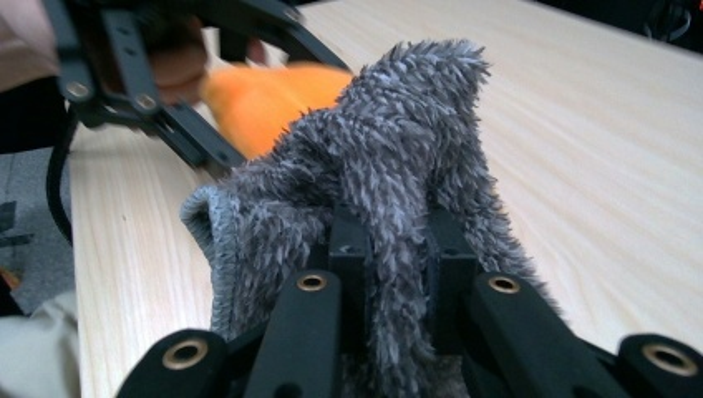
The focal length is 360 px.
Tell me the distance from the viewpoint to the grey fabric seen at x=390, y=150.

84 millimetres.

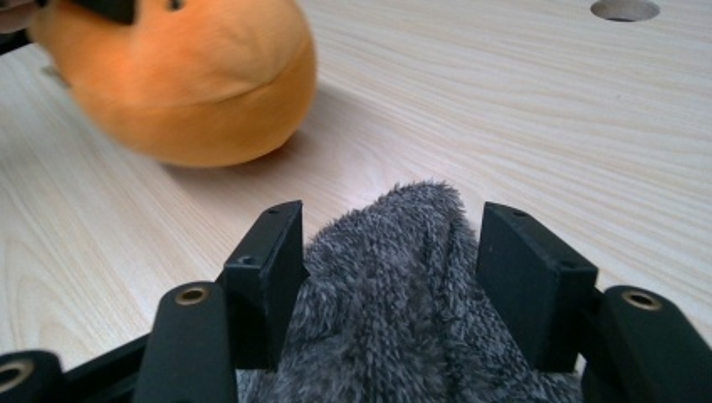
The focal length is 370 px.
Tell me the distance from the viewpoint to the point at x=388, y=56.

308 millimetres.

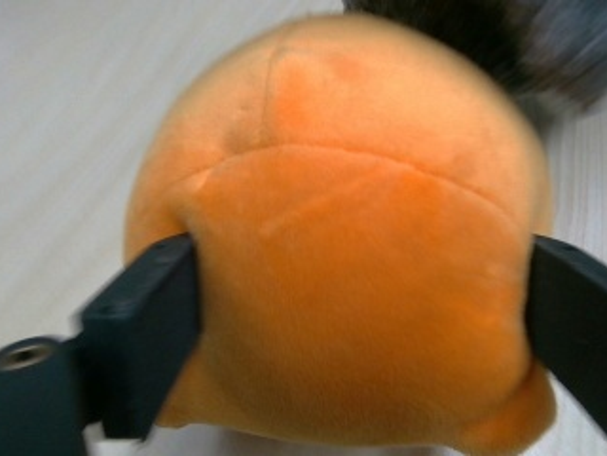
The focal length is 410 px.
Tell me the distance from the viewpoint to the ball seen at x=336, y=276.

77 millimetres.

